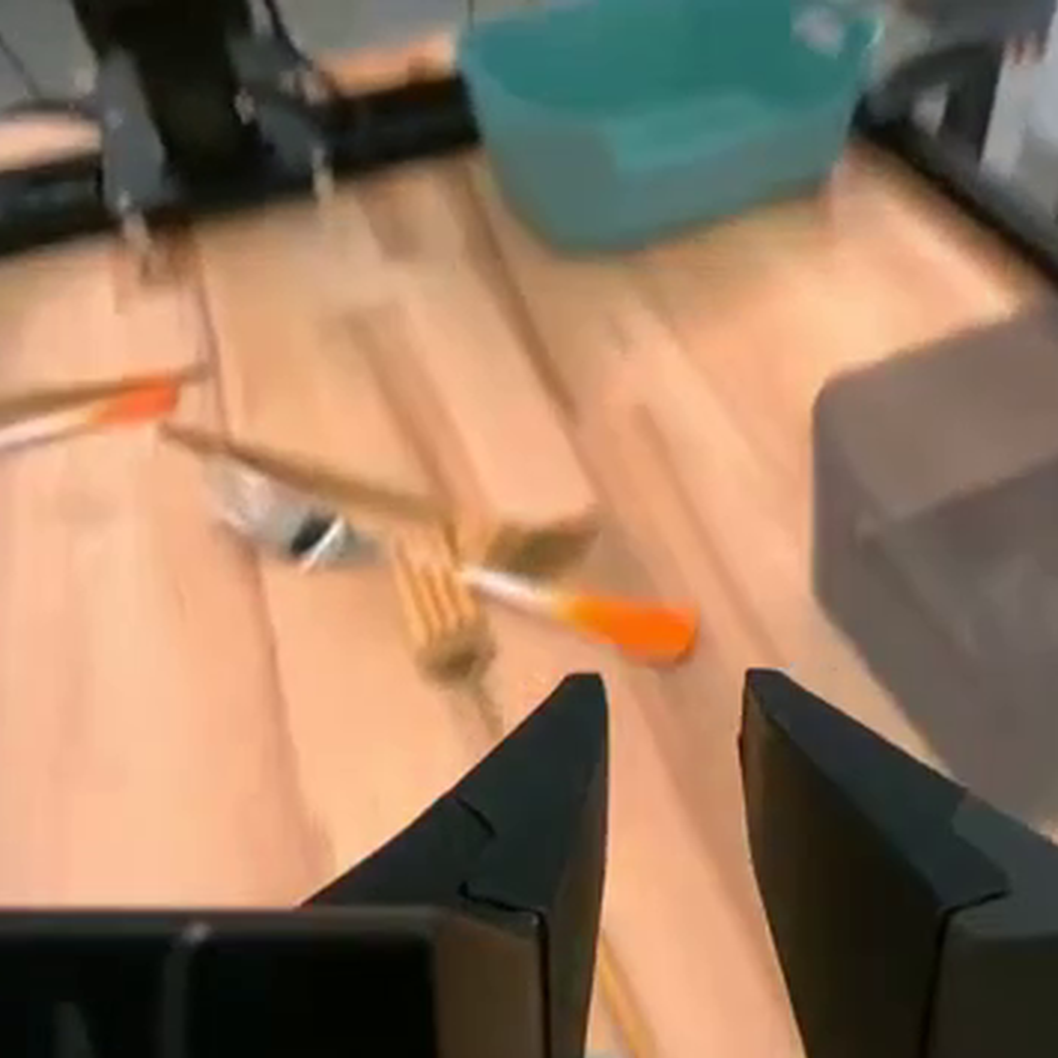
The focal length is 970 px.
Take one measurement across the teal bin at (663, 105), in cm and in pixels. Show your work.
True span ≈ 19.1 cm
Edges: (481, 126), (847, 126)
Span in pixels = 847 − 481 = 366 px
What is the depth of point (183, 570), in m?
0.38
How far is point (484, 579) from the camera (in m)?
0.36
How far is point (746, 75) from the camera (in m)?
0.58
